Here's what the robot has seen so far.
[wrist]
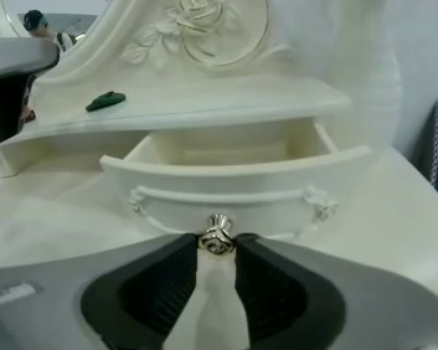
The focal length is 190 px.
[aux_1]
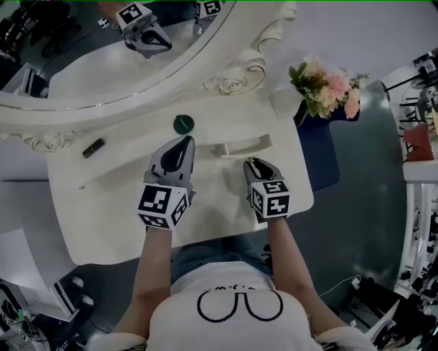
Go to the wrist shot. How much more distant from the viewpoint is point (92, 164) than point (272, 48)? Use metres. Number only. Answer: 0.081
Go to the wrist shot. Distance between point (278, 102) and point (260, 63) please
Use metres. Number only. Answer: 0.122
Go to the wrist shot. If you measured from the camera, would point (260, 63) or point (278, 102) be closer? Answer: point (278, 102)
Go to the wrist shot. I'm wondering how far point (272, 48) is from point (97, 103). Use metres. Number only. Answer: 0.230
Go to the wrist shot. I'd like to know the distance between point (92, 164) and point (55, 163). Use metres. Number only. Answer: 0.113
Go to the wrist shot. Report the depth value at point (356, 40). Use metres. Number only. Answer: 0.130
